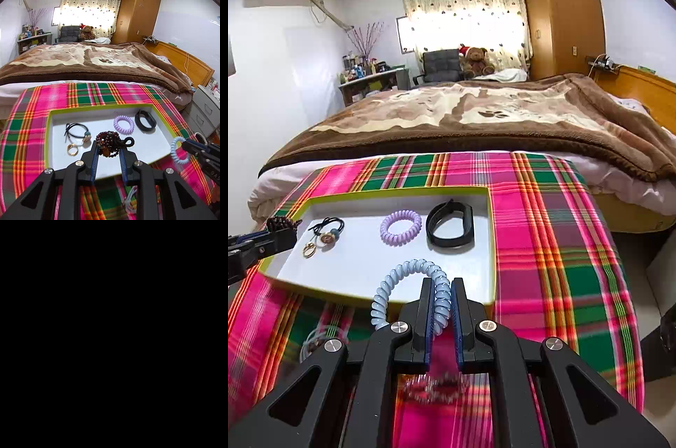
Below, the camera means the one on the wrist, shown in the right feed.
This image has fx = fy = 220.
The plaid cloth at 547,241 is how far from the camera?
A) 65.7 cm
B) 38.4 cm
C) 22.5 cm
C
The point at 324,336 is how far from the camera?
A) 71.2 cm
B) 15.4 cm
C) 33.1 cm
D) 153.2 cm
B
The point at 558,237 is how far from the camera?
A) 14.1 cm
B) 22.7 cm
B
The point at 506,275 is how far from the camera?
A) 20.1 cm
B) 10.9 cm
A
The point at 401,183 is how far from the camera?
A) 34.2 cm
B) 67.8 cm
A
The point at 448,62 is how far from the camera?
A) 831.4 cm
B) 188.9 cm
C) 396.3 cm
B
